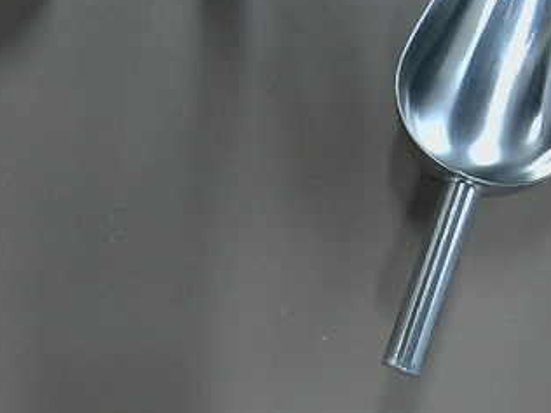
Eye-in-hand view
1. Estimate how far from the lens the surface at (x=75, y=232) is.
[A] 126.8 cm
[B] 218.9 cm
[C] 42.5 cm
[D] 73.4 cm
[C]
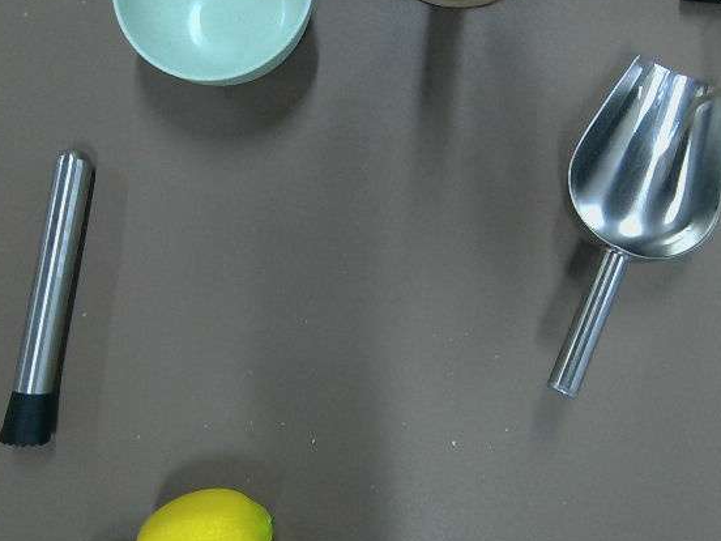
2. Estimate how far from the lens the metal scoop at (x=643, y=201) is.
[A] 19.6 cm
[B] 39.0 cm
[B]
